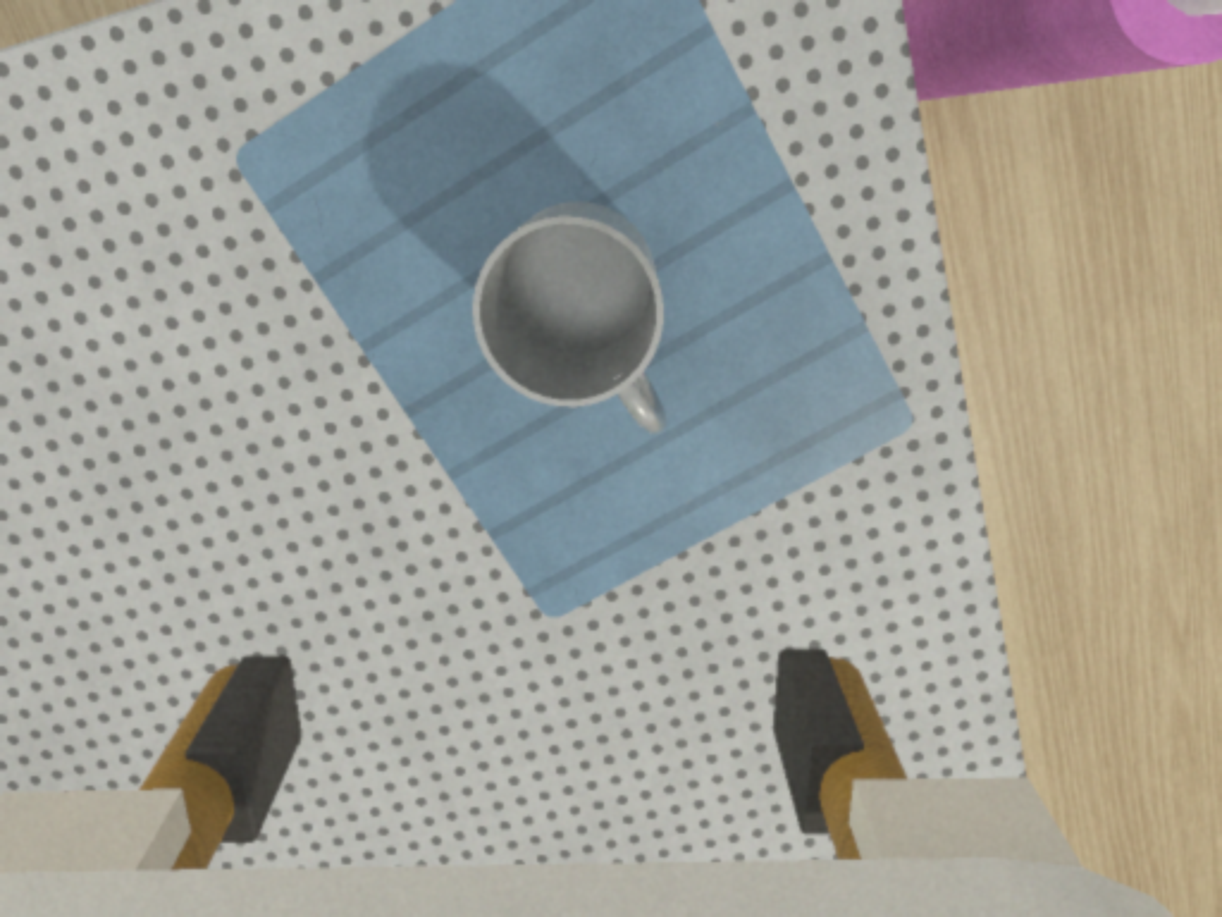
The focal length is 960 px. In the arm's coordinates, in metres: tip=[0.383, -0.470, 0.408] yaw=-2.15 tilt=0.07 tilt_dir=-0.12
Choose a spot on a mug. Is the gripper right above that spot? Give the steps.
Mug: at (574, 311)
Where the gripper would land: (597, 308)
Error right in the picture ≈ -0.013 m
Error up in the picture ≈ -0.002 m
Picture right, in the arm's axes = (cos(yaw), sin(yaw)) = (cos(-2.15), sin(-2.15)) = (-0.547, -0.837)
Picture up, in the arm's axes = (-sin(yaw), cos(yaw)) = (0.837, -0.547)
Move = error right · picture right + error up · picture up = -0.013 · (-0.547, -0.837) + (-0.002) · (0.837, -0.547) = (0.005, 0.012) m
Target = tip + move = (0.383, -0.470) + (0.005, 0.012) = (0.388, -0.458) m
Distance to move = √(0.005² + 0.012²) = 0.013 m
Lined up (within 0.02 m)? 0.013 < 0.02, so yes
